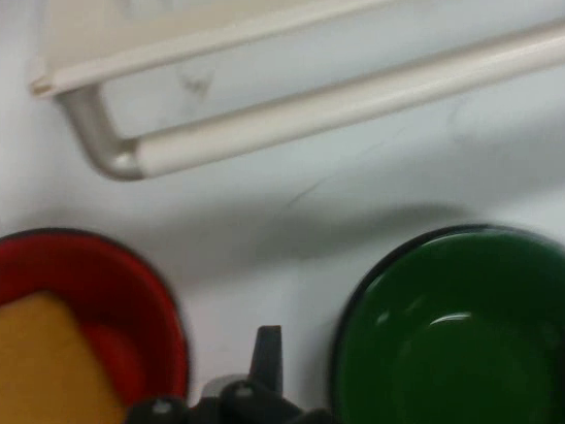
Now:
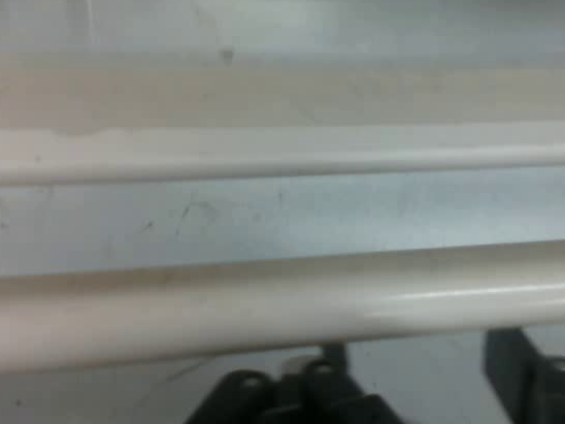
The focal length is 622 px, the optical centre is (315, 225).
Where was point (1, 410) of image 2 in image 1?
[196, 238]
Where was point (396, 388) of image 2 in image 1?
[441, 185]
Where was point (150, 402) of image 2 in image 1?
[282, 220]
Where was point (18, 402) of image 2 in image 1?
[204, 232]
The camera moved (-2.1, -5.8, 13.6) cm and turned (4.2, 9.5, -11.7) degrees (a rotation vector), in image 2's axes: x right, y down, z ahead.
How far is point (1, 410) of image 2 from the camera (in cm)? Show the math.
Same point in image 1: (196, 238)
Lens distortion: small
Corrected for the turn = (196, 238) rotated by (-4.2, -9.5, 11.7) degrees = (80, 249)
Parallax in y = 249 - 410 = -161 px
Pixels from centre = 249 - 225 = 24 px
Depth = (focal length · move down - pixels from centre · move ahead) / parallax = (622 · (-5.8) - 24 · 13.6) / (-161) = (-3607.6 - 326.4) / (-161) = -3934 / (-161) = 24.4 cm
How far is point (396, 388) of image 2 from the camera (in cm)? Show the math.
Same point in image 1: (441, 185)
Lens distortion: small
Corrected for the turn = (441, 185) rotated by (-4.2, -9.5, 11.7) degrees = (338, 246)
Parallax in y = 246 - 388 = -142 px
Pixels from centre = 246 - 225 = 21 px
Depth = (focal length · move down - pixels from centre · move ahead) / parallax = (622 · (-5.8) - 21 · 13.6) / (-142) = (-3607.6 - 285.6) / (-142) = -3893.2 / (-142) = 27.4 cm
